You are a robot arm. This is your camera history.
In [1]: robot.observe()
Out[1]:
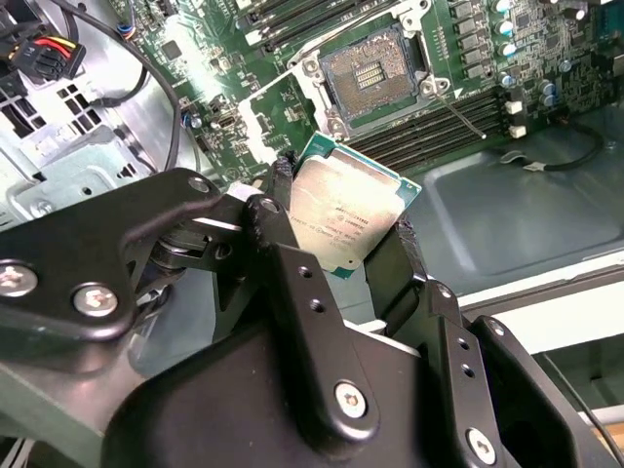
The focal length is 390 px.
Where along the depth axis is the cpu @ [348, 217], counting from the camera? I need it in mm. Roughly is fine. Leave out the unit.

150

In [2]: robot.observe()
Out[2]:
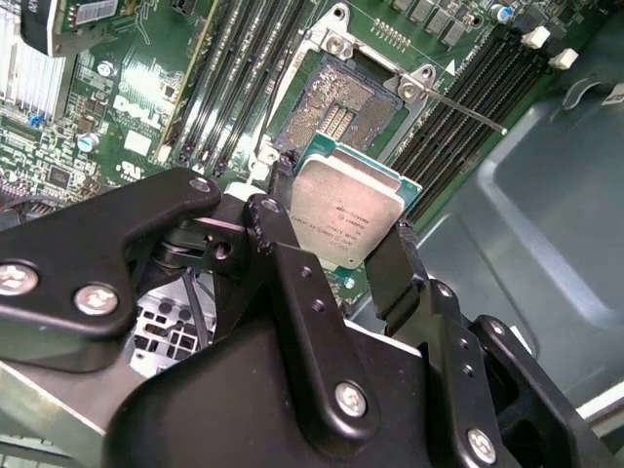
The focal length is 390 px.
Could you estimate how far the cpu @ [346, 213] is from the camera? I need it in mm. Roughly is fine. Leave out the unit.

146

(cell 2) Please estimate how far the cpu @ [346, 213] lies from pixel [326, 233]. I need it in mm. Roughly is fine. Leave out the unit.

12

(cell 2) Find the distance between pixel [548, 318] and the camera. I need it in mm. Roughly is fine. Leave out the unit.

159

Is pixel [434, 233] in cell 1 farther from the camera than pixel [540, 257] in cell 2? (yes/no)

yes

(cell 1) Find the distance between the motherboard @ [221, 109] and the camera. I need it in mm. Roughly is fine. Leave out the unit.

294

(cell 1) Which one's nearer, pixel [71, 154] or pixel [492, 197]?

pixel [71, 154]

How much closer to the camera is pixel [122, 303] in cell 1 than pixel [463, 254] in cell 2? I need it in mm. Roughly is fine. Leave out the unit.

157

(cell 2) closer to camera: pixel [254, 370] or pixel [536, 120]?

pixel [254, 370]

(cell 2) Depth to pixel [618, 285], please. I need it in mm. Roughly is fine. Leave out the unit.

142

